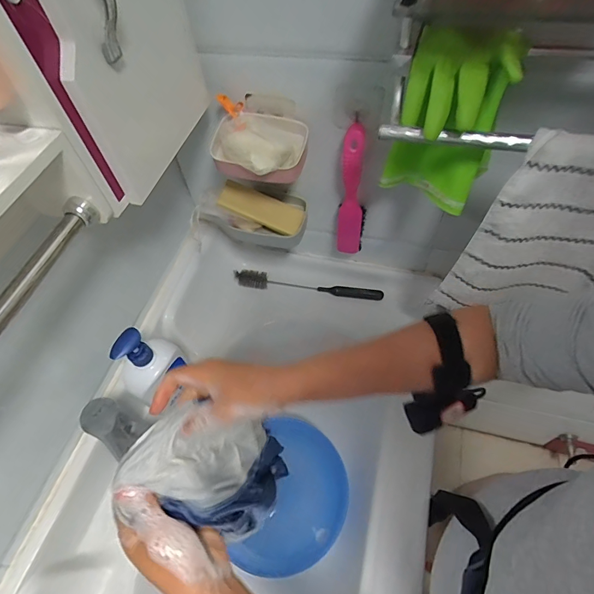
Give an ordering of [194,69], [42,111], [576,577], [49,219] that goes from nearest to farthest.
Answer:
[576,577] < [42,111] < [49,219] < [194,69]

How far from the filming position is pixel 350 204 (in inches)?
24.35

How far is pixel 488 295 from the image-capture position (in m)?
0.521

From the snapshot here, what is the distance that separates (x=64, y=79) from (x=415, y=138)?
1.042ft

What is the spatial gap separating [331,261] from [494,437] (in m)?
0.976

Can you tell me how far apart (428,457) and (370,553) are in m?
0.154

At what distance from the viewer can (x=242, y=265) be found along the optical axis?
770 millimetres

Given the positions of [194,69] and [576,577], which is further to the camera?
[194,69]

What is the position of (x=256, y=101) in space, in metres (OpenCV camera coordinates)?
(-0.055, -0.266, 0.527)

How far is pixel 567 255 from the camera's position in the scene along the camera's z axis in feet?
1.529

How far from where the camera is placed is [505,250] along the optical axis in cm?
45.3

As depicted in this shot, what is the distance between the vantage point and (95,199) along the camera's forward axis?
37.3 centimetres

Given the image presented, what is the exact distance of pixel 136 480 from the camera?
0.314 m

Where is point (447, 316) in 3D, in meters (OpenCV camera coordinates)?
(0.147, 0.020, 0.379)

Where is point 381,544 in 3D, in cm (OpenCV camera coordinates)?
(11.7, 34.2, 53.5)

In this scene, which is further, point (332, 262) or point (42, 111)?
point (332, 262)

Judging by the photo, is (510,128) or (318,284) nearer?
(510,128)

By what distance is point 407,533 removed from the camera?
0.531m

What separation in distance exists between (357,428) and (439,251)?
33.8cm

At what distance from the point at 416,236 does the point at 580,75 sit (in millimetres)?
298

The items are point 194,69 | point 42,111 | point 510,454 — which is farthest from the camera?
point 510,454

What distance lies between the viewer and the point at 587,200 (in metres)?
0.397

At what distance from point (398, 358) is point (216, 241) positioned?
0.503 meters
